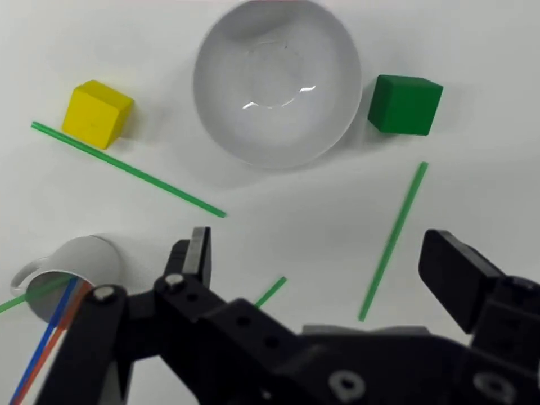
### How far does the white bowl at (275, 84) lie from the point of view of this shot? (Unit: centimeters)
42.6 cm.

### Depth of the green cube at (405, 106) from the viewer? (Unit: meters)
0.405 m.

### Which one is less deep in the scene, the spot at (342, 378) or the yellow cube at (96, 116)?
The spot at (342, 378).

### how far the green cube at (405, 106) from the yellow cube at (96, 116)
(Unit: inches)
11.8 in.

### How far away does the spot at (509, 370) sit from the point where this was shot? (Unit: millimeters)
79 mm.

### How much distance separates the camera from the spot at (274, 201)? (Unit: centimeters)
50.2 cm.

